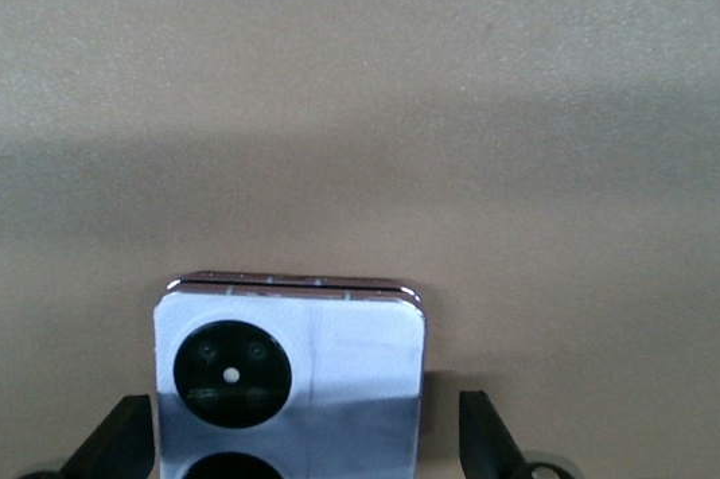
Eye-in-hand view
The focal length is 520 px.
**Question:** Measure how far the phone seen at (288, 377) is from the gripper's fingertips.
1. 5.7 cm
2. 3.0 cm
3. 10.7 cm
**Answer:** 2.

